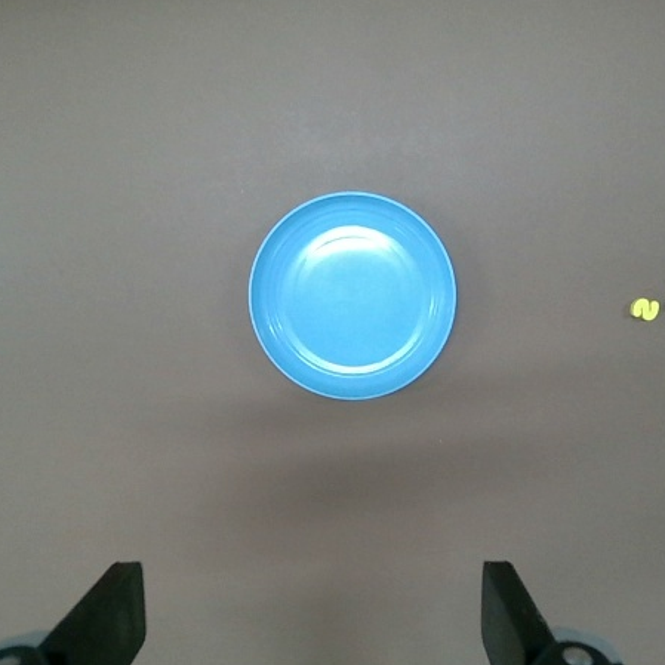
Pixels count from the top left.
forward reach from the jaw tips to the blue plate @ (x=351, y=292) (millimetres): 410
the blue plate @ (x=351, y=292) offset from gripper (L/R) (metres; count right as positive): 0.010
